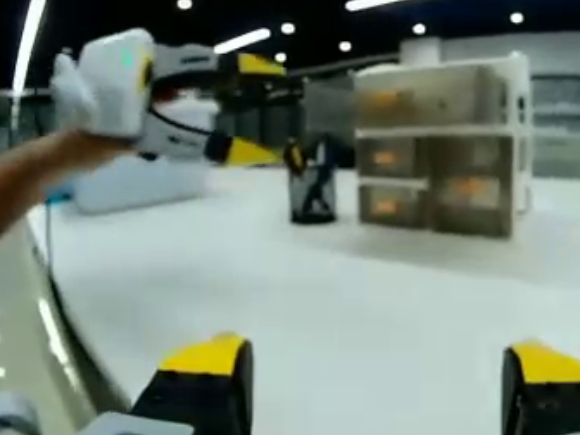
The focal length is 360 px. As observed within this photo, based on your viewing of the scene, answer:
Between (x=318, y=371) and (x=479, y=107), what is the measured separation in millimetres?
259

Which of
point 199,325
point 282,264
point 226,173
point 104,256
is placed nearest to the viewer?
point 199,325

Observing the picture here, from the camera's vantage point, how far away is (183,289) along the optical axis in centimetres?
35.1

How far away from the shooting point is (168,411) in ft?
0.25

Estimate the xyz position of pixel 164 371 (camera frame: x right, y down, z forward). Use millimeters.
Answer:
(-37, 43, 93)

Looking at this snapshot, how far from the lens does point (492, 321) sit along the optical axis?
0.23 meters

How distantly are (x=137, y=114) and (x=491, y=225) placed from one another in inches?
15.34

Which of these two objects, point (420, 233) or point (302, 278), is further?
point (420, 233)

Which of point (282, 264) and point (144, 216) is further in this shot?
point (144, 216)

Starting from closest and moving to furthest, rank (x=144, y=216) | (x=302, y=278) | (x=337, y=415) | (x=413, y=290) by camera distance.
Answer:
(x=337, y=415)
(x=413, y=290)
(x=302, y=278)
(x=144, y=216)

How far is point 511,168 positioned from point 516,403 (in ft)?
1.19

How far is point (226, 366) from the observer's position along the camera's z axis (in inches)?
3.83

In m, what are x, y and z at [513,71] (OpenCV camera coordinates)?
(0.252, -0.168, 0.340)

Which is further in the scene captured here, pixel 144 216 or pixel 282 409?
pixel 144 216

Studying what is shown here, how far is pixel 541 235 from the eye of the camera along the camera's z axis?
401 mm

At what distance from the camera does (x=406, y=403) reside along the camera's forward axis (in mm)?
168

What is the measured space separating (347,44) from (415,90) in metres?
5.61

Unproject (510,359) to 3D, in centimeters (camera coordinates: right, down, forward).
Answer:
(6.2, 4.5, 8.9)

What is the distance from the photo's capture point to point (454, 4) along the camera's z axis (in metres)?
3.95

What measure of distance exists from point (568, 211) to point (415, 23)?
17.260 feet

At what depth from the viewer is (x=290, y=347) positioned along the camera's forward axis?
0.779 feet

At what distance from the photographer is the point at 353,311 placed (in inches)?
11.07

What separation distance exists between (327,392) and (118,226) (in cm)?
56.2
